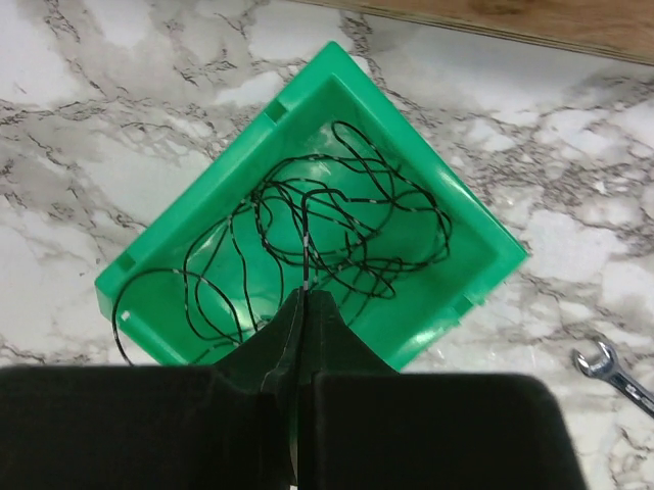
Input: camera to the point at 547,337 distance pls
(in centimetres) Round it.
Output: about 25 cm
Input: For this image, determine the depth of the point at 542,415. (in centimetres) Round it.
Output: about 3 cm
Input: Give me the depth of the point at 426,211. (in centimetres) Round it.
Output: about 23 cm
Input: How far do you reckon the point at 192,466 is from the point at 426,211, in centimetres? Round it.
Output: about 21 cm
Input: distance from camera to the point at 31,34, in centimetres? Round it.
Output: about 23 cm
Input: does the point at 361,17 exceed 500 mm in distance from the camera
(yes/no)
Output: no
